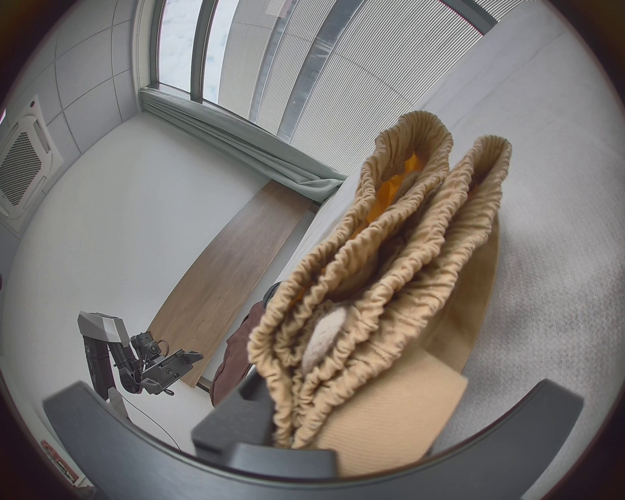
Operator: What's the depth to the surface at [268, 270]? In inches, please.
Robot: Roughly 40.1 inches.
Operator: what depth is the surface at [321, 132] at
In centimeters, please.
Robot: 95.9 centimeters, roughly.
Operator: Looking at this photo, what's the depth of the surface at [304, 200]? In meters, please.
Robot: That's 1.330 meters.
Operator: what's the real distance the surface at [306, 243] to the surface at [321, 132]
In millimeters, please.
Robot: ~745 millimeters
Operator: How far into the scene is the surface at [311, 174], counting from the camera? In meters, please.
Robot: Close to 1.130 meters.
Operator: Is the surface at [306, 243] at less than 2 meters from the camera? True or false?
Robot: true
